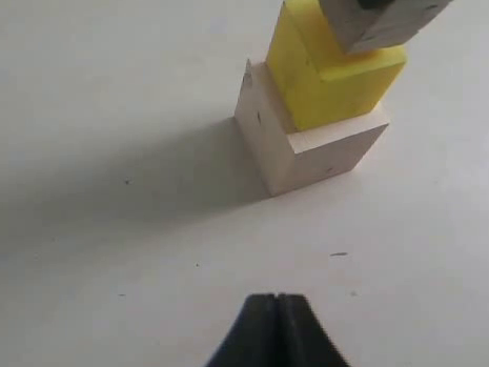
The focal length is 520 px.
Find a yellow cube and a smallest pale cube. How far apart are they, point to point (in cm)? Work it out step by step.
Yellow cube: pixel (327, 86), depth ≈ 30.1 cm
Smallest pale cube: pixel (294, 160), depth ≈ 35.4 cm
Difference in the image plane ≈ 4.3 cm
Depth difference = 35.4 − 30.1 = 5.3 cm
Straight-line distance = √(difference in the image plane² + depth difference²) = √(4.3² + 5.3²) = 6.8 cm
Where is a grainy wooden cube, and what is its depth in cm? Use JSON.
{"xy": [363, 29], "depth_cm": 26.1}
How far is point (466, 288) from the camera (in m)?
0.413
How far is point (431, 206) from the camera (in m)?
0.437
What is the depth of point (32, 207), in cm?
37.1
